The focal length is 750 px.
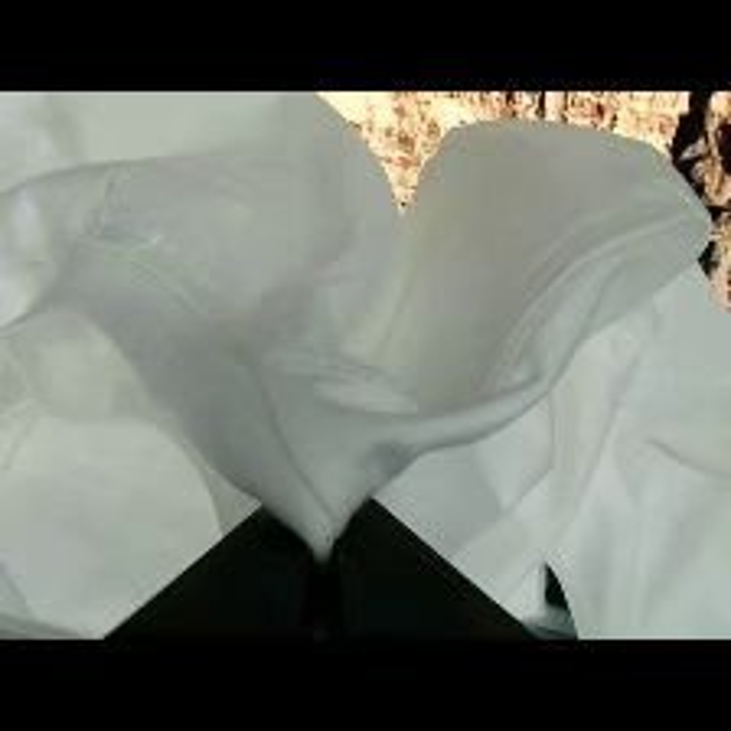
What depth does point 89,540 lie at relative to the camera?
0.430 meters

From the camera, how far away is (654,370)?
1.195 ft

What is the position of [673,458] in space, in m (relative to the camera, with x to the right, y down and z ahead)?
(0.179, 0.026, 0.376)

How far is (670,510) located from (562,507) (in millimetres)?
60

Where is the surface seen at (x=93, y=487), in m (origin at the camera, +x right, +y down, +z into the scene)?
(-0.125, 0.046, 0.418)

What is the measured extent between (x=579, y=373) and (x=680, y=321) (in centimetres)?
5.3

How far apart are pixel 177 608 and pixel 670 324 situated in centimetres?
29.8

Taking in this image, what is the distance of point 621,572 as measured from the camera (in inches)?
15.16

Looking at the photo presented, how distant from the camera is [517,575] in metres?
0.372

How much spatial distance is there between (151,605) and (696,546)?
32.3cm

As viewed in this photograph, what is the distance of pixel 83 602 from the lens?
1.451 ft

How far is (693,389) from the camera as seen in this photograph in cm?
36.4

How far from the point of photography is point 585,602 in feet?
1.288

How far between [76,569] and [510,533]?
0.810 feet

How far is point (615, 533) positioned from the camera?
382mm

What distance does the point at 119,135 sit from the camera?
0.322m

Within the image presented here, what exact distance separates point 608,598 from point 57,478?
30.4cm

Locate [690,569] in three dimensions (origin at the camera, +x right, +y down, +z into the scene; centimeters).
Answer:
(18.9, 8.3, 38.1)
